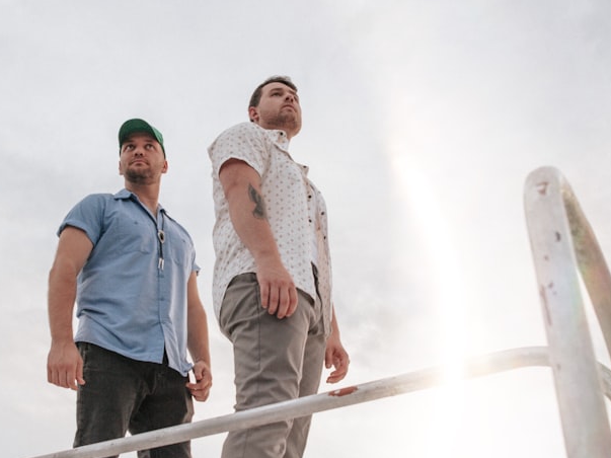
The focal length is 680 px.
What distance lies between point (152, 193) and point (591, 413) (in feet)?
9.47

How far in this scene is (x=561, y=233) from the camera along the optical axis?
3.20ft

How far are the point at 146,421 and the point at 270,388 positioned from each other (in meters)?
1.04

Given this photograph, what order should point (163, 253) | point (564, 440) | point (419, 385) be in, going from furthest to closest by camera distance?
point (163, 253) > point (419, 385) > point (564, 440)

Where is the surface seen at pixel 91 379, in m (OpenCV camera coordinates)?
(-0.86, 0.61, 2.63)

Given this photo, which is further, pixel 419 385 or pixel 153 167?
pixel 153 167

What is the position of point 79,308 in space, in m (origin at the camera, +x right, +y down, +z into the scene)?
(-1.01, 0.35, 2.93)

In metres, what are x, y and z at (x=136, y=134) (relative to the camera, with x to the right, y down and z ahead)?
(-0.87, -0.49, 3.43)

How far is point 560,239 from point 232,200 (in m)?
1.58

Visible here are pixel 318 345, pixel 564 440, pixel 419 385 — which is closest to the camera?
pixel 564 440

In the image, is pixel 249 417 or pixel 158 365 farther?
pixel 158 365

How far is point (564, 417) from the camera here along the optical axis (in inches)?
33.7

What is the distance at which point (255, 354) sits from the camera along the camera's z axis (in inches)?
84.7

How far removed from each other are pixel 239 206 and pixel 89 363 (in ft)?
3.09

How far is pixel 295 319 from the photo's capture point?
2258mm

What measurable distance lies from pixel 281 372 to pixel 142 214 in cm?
147

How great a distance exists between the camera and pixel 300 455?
2337 mm

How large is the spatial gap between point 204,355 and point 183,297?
1.12 ft

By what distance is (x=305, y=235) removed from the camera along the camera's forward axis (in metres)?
2.60

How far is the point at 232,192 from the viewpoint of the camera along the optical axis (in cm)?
244

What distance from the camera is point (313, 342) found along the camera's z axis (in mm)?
2536

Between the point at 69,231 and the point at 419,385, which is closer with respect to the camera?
the point at 419,385

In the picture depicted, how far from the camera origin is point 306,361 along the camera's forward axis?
2.51 metres
